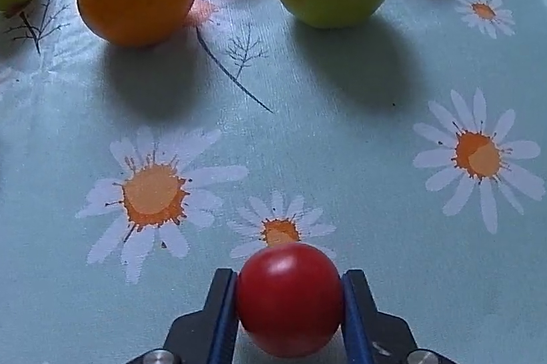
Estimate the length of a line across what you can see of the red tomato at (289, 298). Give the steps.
Actual size ~ 3.3 cm
Edges: (279, 244), (300, 357)
Size in the image = sqrt((300 - 279)**2 + (357 - 244)**2) = 115 px
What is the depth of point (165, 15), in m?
0.167
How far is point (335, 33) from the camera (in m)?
0.193
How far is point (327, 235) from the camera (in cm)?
14.8
